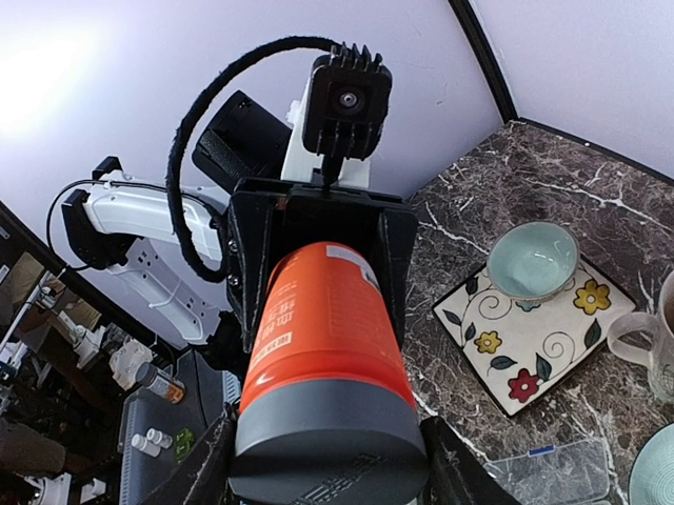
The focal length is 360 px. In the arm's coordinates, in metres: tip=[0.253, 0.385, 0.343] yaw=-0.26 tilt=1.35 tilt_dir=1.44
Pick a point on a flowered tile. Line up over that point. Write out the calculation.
Flowered tile: at (520, 347)
Spot straight below the gripper: (328, 436)
Gap right in the image ≈ 0.072 m
Gap up in the image ≈ 0.183 m
Image right, in the arm's axes = (cos(yaw), sin(yaw)) = (cos(-0.26), sin(-0.26)) = (0.966, -0.257)
Image up, in the arm's axes = (-sin(yaw), cos(yaw)) = (0.257, 0.966)
Move = gap right * image right + gap up * image up = 0.072 * (0.966, -0.257) + 0.183 * (0.257, 0.966) = (0.117, 0.158) m
Goal = tip + move = (0.253, 0.385) + (0.117, 0.158) = (0.370, 0.543) m
Length of the move = sqrt(0.117^2 + 0.158^2) = 0.197 m
Lined up to begin with (within 0.02 m)? 0.197 >= 0.02, so no
